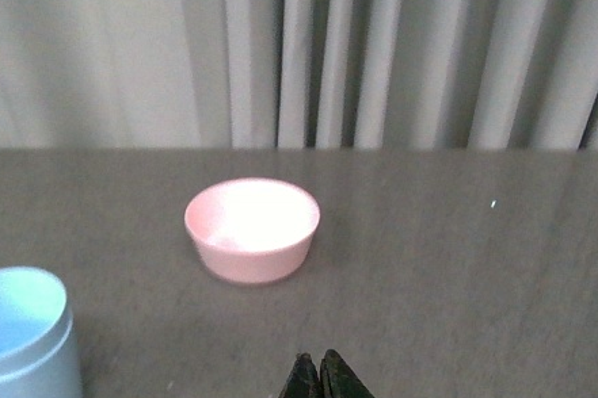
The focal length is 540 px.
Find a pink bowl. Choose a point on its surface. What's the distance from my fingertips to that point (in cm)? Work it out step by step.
Where the fingertips would meet: pixel (315, 367), depth ~ 10.0 cm
Pink bowl: pixel (250, 226), depth ~ 54.2 cm
Forward = object depth - fingertip depth = 54.2 - 10.0 = 44.2 cm
Right of the fingertips ~ -3.1 cm
Down from the fingertips ~ -4.2 cm
Total distance = sqrt(forward**2 + right**2 + down**2) = sqrt(44.2**2 + (-3.1)**2 + (-4.2)**2) = 44.5 cm
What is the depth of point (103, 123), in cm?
71.1
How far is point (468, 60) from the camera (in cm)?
66.8
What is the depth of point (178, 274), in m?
0.496
